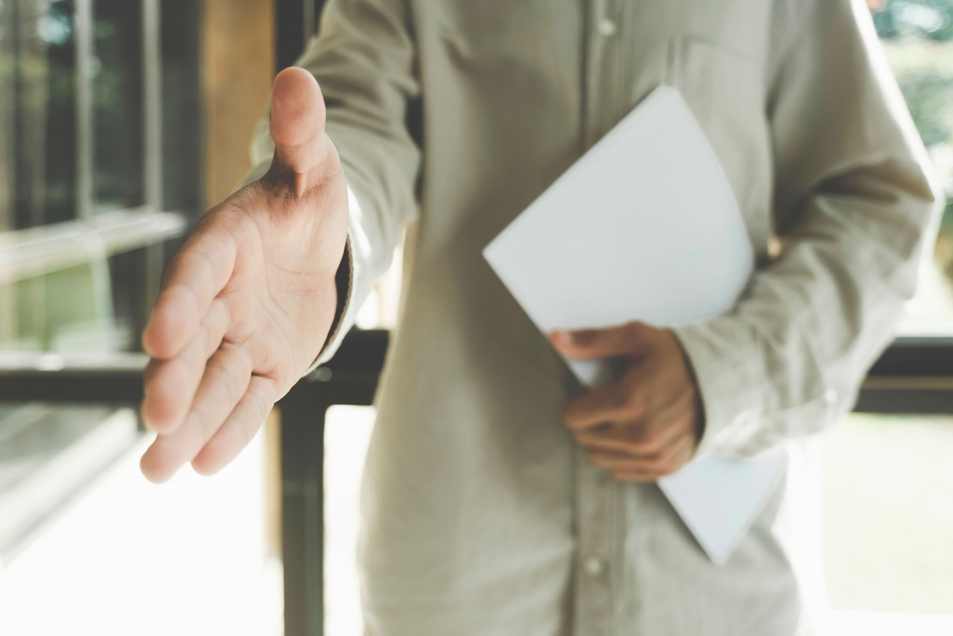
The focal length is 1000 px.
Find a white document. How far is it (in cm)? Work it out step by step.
Pixel: (643, 273)
Endpoints: (605, 135), (727, 555)
Apparent size = √((727 − 605)² + (555 − 135)²) = 437 px
True size ≈ 27.0 cm
Depth = focal length × true size / apparent size = 1000 × 27.0 / 437 = 61.8 cm
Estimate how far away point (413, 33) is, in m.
0.626
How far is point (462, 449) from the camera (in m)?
0.617
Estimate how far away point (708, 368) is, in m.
0.575
